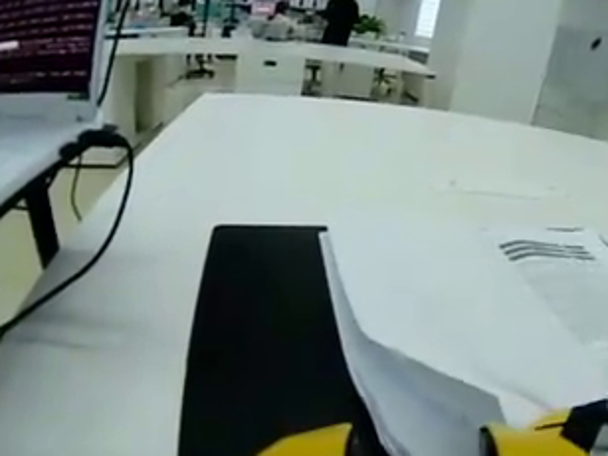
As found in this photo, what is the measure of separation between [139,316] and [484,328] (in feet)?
0.890

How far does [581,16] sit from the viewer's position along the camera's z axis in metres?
2.859

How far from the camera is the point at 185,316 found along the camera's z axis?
1.019ft

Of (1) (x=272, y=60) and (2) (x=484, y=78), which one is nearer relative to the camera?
(1) (x=272, y=60)

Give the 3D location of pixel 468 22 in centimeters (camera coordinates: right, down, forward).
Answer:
(103.1, -141.3, 242.2)

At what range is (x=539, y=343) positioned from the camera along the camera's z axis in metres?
0.275

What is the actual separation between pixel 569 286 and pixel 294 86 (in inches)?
85.23

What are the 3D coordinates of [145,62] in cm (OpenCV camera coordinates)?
(-135.2, -129.2, 302.6)

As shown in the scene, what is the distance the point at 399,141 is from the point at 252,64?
1.733 meters

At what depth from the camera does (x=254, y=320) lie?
1.020 ft

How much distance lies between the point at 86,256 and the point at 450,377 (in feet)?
1.130

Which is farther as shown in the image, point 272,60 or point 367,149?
point 272,60

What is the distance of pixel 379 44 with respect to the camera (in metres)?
4.900

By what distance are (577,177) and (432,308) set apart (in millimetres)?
610

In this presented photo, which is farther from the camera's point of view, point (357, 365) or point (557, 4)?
point (557, 4)

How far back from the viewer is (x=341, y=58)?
243.4 cm

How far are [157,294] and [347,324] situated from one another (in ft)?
0.522

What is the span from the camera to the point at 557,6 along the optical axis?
2.334 metres

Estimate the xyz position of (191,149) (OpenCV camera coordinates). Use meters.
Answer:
(-0.186, -0.123, 0.650)

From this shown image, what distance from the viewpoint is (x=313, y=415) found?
23.4 centimetres

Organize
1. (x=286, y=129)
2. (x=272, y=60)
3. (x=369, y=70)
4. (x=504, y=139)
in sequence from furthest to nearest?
1. (x=369, y=70)
2. (x=272, y=60)
3. (x=504, y=139)
4. (x=286, y=129)

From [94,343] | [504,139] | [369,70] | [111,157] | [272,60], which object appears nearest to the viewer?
[94,343]

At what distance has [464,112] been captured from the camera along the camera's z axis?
107.46 inches
